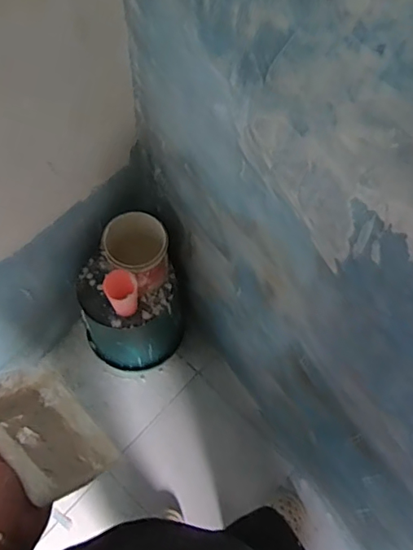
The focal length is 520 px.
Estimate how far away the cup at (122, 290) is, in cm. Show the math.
Endpoints: (121, 269), (121, 317)
Physical size: about 12.0 cm
Size in pixels = 317 - 269 = 48 px
Distance from the camera = focal length * physical size / size in pixels = 520 * 12.0 / 48 = 130.0 cm
